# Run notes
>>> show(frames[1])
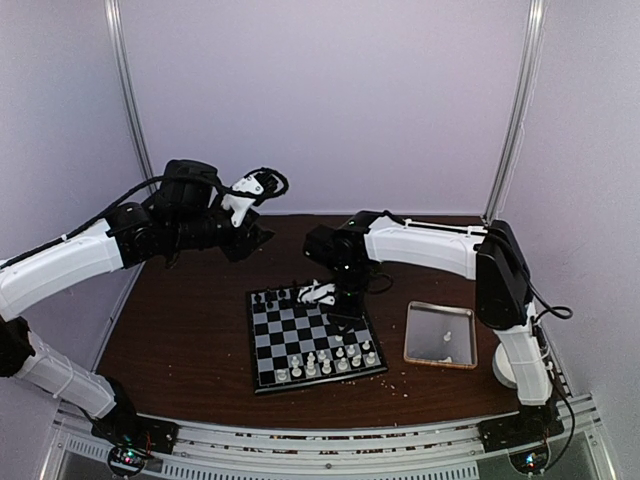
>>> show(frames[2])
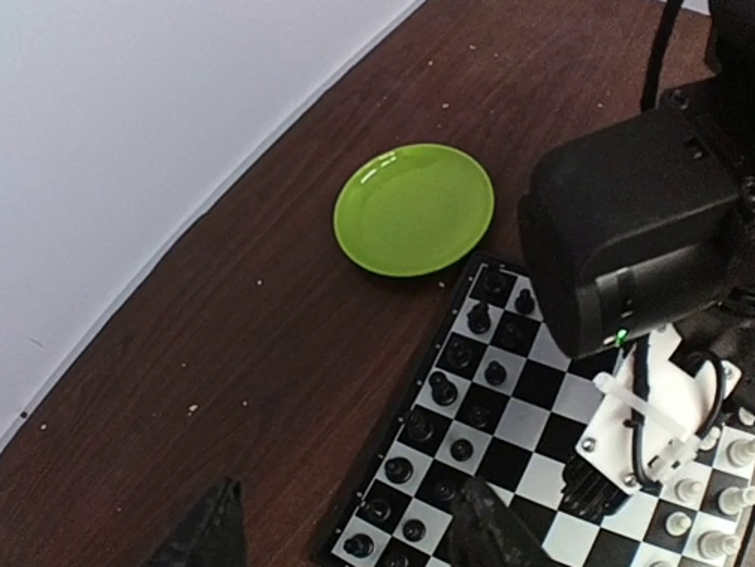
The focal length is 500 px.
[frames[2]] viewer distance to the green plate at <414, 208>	18.6 inches
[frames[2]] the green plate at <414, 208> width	6.0 inches
